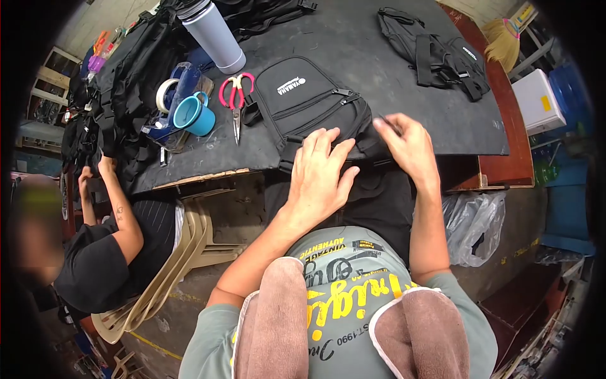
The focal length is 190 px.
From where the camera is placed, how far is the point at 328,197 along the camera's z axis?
29.5 cm

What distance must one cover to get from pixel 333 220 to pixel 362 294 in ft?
0.860

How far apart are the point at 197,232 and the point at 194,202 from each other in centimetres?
14.0

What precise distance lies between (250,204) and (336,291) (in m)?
1.072

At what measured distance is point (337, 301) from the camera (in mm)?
238

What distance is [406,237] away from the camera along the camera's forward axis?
0.437 m

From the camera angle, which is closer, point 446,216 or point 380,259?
point 380,259

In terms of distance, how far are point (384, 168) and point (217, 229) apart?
4.050 ft

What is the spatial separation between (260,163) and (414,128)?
309mm

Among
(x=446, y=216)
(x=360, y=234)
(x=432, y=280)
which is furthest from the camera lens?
(x=446, y=216)

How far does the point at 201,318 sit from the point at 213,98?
0.501 metres

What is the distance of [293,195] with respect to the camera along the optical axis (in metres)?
0.308

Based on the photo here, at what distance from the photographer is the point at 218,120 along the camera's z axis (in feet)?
1.328

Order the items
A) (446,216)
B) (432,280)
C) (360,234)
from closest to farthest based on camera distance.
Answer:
(432,280), (360,234), (446,216)

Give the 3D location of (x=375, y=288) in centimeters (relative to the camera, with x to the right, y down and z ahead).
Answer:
(9.8, 12.9, 24.1)

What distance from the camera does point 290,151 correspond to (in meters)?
0.360

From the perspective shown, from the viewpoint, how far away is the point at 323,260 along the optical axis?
32.5 centimetres

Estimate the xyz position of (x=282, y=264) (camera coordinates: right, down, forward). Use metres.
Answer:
(-0.037, 0.101, 0.283)

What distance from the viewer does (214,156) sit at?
0.404 metres

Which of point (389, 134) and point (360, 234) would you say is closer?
point (389, 134)

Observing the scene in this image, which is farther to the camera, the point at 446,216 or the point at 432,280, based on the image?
the point at 446,216

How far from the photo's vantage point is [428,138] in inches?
11.04

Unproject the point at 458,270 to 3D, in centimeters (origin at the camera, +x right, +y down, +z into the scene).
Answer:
(118.4, 56.1, 107.1)
